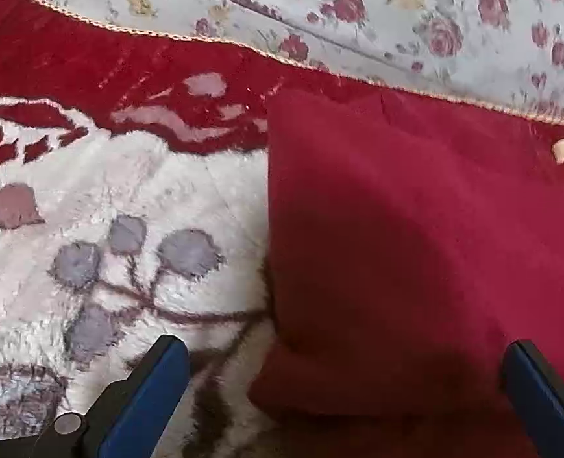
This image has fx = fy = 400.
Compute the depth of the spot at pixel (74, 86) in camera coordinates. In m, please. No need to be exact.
The spot at pixel (74, 86) has a depth from the camera of 0.26 m.
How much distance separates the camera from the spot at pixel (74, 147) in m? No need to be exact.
The camera sees the spot at pixel (74, 147) at a depth of 0.22 m.
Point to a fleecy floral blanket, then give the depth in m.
(26, 268), 0.16 m
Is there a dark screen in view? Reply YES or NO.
NO
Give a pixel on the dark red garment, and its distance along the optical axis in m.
(467, 268), 0.13 m
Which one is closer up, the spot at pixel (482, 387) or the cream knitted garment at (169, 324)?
I can't tell, because I don't see any cream knitted garment.
